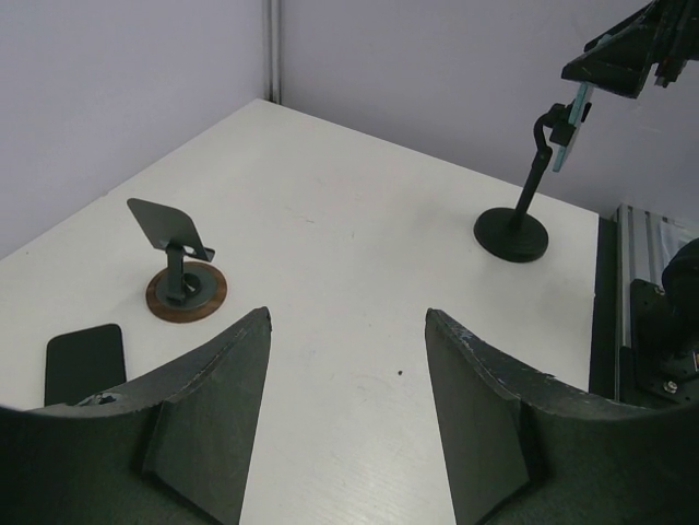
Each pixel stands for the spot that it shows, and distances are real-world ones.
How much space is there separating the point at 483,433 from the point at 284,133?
789 mm

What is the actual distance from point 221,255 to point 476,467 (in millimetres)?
525

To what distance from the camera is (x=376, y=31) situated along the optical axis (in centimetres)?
76.5

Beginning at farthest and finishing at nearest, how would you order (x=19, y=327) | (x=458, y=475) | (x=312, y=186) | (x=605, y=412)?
(x=312, y=186), (x=19, y=327), (x=458, y=475), (x=605, y=412)

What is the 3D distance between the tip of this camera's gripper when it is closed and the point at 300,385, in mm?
327

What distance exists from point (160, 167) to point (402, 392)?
1.713ft

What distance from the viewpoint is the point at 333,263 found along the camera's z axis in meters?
0.585

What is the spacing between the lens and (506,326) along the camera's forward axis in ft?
1.783

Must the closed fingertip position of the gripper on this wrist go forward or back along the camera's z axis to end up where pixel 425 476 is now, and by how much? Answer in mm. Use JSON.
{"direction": "forward", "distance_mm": 255}

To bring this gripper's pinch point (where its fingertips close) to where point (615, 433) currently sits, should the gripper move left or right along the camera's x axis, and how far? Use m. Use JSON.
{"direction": "right", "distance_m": 0.029}

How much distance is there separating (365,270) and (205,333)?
0.219 meters

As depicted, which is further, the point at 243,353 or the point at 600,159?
the point at 600,159

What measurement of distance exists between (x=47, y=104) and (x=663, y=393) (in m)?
0.799

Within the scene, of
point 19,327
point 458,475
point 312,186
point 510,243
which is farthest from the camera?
point 312,186

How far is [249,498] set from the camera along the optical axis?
0.374m

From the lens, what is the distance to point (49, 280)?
51.0 centimetres

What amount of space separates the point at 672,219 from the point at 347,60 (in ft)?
2.164

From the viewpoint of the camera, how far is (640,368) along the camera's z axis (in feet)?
1.672

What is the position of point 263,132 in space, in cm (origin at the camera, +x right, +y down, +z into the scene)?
(-16.5, -25.4, 79.9)

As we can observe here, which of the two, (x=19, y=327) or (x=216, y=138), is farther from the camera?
(x=216, y=138)

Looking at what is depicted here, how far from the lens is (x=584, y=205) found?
2.637ft

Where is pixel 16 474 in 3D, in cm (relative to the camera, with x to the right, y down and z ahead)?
(-3.4, 2.0, 4.3)

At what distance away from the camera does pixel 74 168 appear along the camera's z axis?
1.869ft

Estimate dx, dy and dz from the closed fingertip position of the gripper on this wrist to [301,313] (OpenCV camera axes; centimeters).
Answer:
(-5.9, 3.6, 37.1)

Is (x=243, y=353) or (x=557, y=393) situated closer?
(x=557, y=393)

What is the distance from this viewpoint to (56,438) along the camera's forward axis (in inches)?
1.79

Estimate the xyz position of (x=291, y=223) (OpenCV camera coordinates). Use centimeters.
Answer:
(-9.0, -6.7, 63.1)
